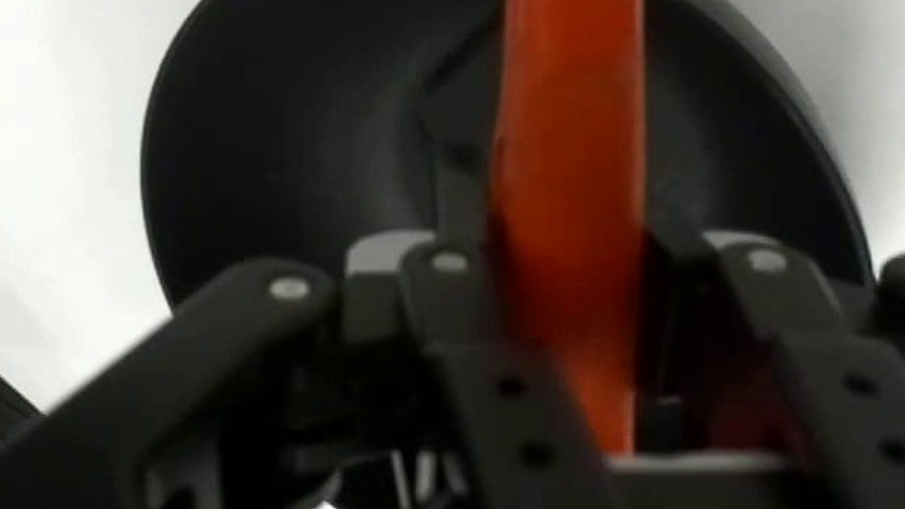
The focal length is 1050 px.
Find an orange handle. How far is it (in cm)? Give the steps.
Location: (565, 182)
Endpoints: (491, 202), (643, 202)
Apparent size = 643 − 491 = 152 px
Physical size ≈ 2.1 cm
Distance = focal length × physical size / apparent size = 1050 × 2.1 / 152 = 14.5 cm
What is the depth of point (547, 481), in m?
0.09
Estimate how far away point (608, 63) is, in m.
0.15
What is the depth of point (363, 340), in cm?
12.3
